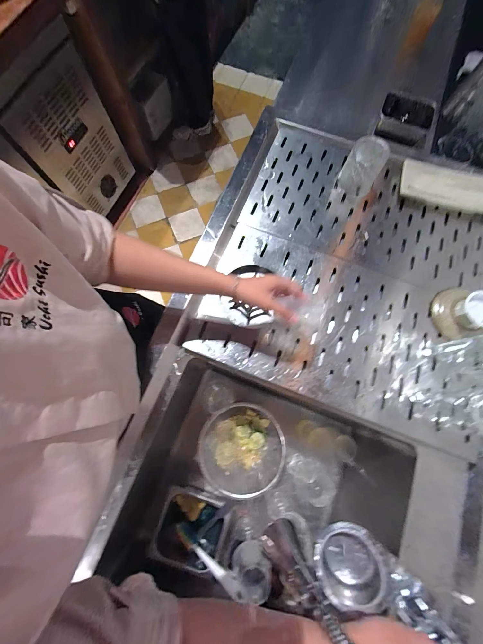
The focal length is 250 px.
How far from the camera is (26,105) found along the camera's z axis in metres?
0.910

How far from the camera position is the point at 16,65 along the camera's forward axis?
2.822 feet

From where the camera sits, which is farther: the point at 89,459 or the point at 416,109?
the point at 416,109

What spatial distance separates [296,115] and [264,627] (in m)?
1.040

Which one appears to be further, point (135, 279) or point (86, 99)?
point (86, 99)

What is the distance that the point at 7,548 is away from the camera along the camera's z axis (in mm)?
173

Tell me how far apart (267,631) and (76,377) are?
368 millimetres

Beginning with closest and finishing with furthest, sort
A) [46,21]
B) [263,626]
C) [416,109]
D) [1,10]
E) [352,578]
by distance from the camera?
1. [263,626]
2. [352,578]
3. [416,109]
4. [1,10]
5. [46,21]

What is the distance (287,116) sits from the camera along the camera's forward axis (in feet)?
2.243

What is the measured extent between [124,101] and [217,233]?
1.399 metres

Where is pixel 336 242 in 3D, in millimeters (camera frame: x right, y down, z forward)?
(224, -189, 586)

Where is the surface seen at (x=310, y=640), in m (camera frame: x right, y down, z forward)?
(0.081, 0.379, 0.293)

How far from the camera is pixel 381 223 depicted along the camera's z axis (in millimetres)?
599

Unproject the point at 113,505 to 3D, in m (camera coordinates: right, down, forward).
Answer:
(-0.233, 0.334, 0.449)

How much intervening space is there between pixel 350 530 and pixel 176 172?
1.870 m

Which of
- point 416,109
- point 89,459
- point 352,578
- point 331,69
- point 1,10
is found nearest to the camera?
point 89,459

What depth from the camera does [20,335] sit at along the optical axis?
17.1 centimetres

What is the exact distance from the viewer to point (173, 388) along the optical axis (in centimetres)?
50.9

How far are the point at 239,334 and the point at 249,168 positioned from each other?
0.435 metres

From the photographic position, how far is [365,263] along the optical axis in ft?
1.881

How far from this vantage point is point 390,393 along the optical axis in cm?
49.8

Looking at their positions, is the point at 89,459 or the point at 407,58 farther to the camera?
the point at 407,58

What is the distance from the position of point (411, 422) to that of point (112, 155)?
163.9 centimetres
